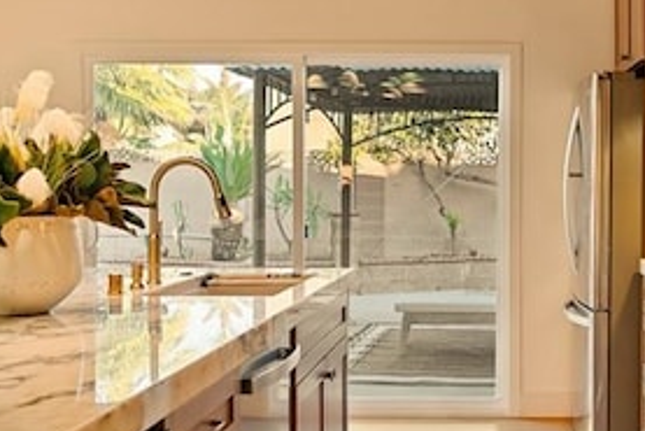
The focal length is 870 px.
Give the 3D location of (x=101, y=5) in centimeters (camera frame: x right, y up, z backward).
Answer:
(-122, 119, -523)

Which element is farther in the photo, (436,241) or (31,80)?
(436,241)

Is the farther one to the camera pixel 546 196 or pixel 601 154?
pixel 546 196

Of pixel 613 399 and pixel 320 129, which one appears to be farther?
pixel 320 129

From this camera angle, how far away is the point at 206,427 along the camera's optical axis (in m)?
1.71

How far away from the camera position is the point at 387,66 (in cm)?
507

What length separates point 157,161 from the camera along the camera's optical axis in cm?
541

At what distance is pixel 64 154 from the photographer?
2.09 meters

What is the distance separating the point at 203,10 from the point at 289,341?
321 centimetres

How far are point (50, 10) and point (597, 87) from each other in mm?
3164

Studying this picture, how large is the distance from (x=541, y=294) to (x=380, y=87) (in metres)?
1.53

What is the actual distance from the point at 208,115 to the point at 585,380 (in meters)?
2.63

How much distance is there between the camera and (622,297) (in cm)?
388

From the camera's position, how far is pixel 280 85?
5160 mm

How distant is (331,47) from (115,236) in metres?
1.70

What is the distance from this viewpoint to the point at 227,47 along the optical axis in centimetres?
511

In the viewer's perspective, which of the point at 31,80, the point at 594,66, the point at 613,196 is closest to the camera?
the point at 31,80

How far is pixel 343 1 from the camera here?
4.97m

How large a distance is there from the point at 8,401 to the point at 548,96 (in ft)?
13.2

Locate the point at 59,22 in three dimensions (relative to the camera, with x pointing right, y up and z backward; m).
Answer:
(-1.45, 1.09, -5.29)

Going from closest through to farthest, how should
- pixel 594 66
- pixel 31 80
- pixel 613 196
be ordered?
1. pixel 31 80
2. pixel 613 196
3. pixel 594 66

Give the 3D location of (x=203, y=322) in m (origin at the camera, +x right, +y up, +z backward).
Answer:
(-0.25, -0.23, -1.96)

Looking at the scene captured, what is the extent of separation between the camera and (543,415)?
15.7 ft
